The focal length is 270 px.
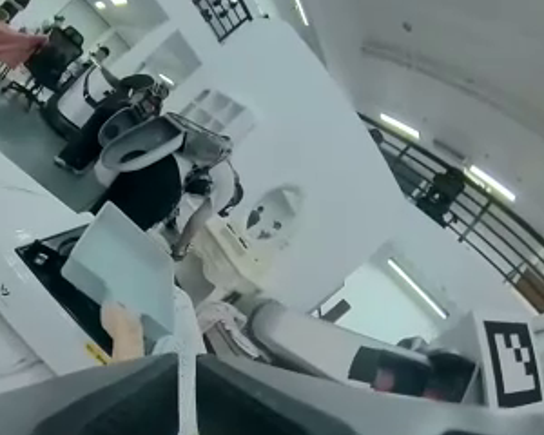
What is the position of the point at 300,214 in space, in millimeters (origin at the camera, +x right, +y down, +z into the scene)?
(243, -24, 2430)

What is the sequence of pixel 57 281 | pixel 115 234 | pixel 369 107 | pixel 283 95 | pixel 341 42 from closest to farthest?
pixel 57 281 < pixel 115 234 < pixel 283 95 < pixel 341 42 < pixel 369 107

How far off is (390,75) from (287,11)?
247.5 centimetres

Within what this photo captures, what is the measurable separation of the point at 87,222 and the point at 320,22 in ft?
20.25

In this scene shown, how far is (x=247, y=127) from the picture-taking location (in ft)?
9.53

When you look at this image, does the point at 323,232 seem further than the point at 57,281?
Yes

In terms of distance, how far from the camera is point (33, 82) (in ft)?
7.61

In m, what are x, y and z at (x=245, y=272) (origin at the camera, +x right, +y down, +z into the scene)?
(-0.188, 0.417, 2.048)

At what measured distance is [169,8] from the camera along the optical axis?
321.0 centimetres

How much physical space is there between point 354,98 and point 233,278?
5.87 metres

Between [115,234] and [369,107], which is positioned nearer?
[115,234]

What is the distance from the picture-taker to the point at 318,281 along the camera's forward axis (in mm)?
2192

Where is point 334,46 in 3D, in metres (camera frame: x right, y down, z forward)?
(1.482, -3.577, 5.489)

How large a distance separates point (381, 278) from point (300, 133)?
2491 mm

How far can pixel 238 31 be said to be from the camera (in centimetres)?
386.9

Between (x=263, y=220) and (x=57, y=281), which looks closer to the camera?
(x=57, y=281)

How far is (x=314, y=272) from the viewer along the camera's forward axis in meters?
2.22

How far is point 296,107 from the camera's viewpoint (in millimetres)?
2875

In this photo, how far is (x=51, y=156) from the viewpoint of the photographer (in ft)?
6.79

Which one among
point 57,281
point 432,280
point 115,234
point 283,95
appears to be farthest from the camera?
point 432,280

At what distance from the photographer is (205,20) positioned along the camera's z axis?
375.2cm

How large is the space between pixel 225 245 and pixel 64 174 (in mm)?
1706

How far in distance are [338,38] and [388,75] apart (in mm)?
1287
